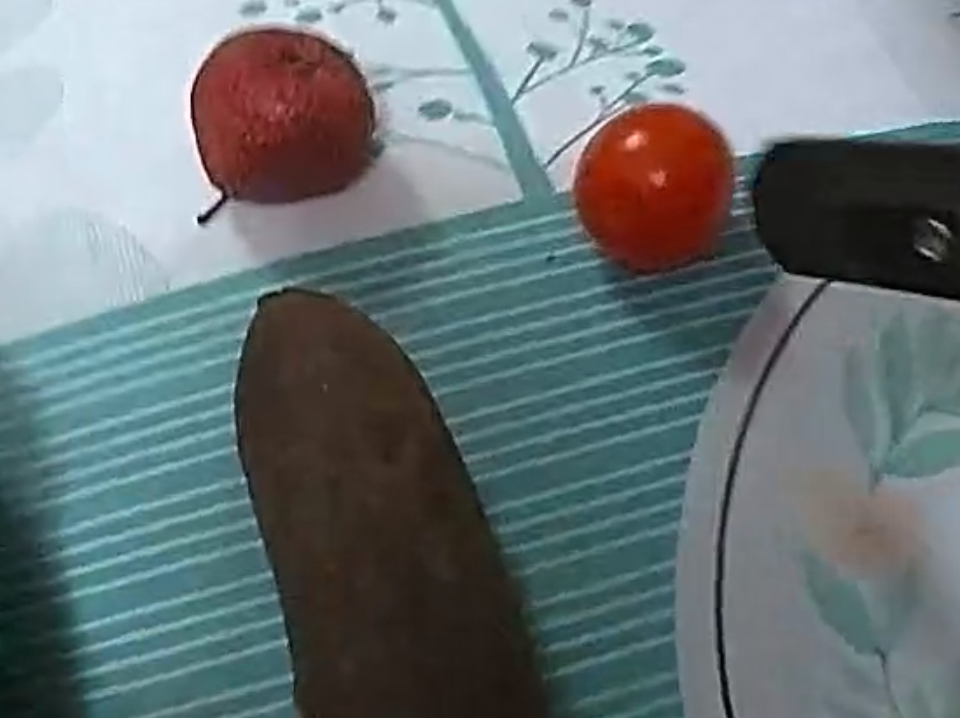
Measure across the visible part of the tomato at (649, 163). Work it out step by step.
Actual size: about 2.8 cm
Edges: (635, 104), (676, 269)
Apparent size = sqrt((676 - 635)^2 + (269 - 104)^2) = 170 px
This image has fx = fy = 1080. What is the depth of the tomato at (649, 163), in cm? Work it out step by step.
Depth = focal length * actual size / apparent size = 1080 * 2.8 / 170 = 17.8 cm
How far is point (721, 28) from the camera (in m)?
0.21
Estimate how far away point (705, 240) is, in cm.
17.4
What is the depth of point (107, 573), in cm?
15.8
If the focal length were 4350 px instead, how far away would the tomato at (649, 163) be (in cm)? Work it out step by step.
Depth = focal length * actual size / apparent size = 4350 * 2.8 / 170 = 71.6 cm
